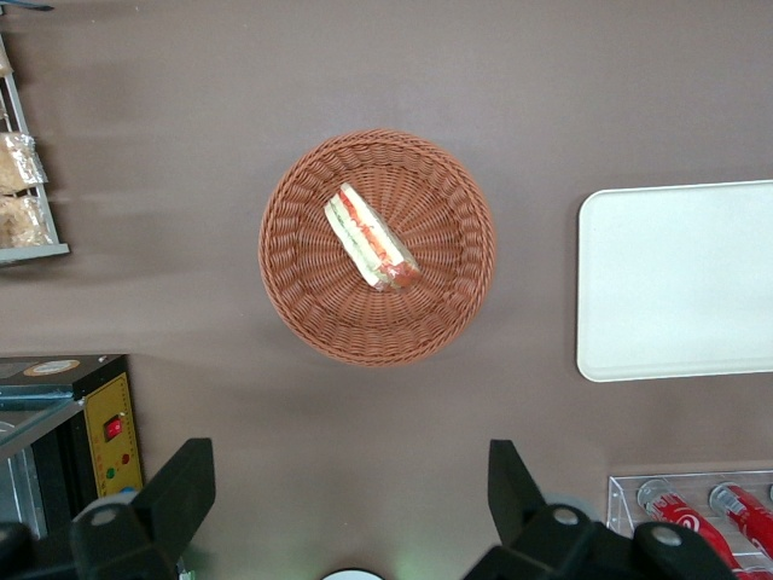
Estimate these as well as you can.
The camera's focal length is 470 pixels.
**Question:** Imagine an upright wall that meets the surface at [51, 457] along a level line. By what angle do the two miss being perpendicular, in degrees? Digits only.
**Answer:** 3

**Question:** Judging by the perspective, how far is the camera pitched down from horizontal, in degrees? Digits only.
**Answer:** 80

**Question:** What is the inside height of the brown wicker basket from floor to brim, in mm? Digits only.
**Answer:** 45

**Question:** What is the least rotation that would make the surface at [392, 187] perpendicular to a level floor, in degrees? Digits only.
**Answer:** 89

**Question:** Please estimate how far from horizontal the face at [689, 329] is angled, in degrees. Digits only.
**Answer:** 0

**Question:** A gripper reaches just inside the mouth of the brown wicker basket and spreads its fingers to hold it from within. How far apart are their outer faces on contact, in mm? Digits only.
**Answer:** 275

